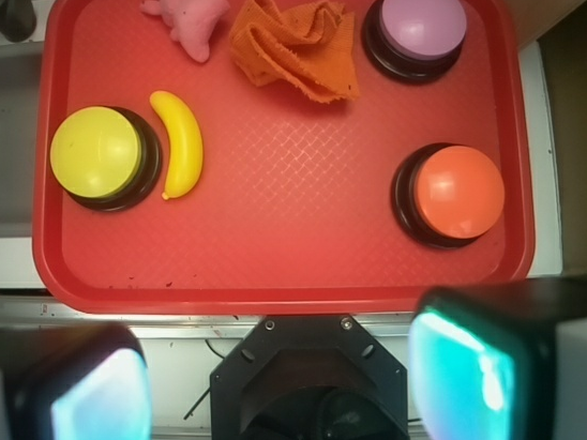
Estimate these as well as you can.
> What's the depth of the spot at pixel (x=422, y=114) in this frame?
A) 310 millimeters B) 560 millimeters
A) 310 millimeters
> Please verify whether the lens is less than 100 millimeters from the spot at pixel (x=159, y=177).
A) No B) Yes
A) No
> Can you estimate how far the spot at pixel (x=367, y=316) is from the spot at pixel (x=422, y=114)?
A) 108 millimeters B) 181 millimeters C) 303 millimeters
B) 181 millimeters
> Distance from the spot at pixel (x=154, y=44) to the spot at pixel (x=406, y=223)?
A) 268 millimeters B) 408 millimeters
A) 268 millimeters
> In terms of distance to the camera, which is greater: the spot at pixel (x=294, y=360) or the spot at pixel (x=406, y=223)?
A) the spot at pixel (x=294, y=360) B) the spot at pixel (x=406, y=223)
B) the spot at pixel (x=406, y=223)
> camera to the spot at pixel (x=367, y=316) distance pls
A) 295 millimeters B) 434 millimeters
A) 295 millimeters
